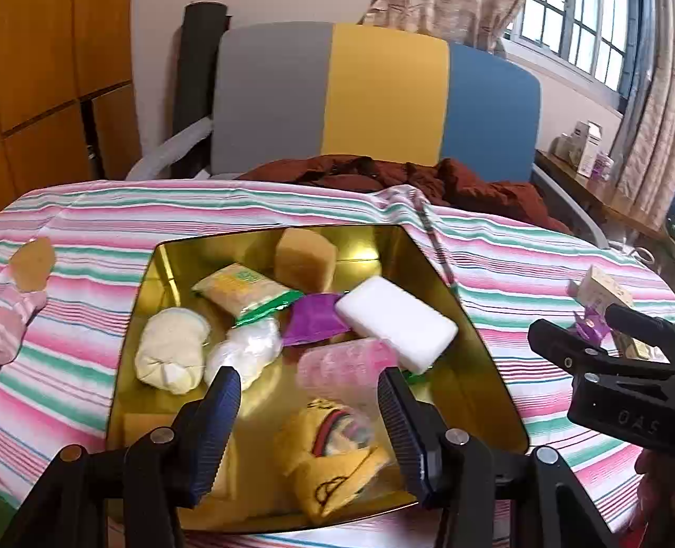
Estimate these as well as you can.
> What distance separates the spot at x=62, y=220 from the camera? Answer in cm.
about 39.8 cm
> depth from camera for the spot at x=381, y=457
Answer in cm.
about 16.5 cm
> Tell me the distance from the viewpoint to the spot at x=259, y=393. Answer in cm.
about 23.5 cm
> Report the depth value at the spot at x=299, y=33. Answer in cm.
about 78.0 cm
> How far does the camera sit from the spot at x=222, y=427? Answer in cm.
about 8.8 cm
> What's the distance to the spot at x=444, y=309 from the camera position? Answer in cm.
about 28.1 cm
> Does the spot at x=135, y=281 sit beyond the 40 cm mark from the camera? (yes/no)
no
